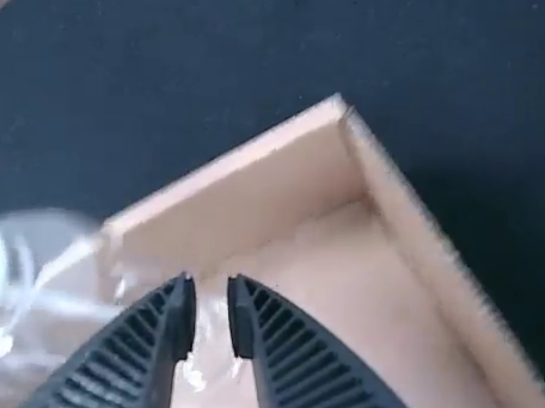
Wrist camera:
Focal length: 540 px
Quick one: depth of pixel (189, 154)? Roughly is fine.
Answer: About 21 cm.
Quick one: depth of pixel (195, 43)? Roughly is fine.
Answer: About 22 cm.
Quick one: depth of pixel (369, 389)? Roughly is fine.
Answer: About 9 cm.
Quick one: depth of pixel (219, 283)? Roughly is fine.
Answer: About 18 cm.
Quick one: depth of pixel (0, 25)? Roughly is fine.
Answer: About 26 cm.
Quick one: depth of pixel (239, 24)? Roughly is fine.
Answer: About 22 cm.
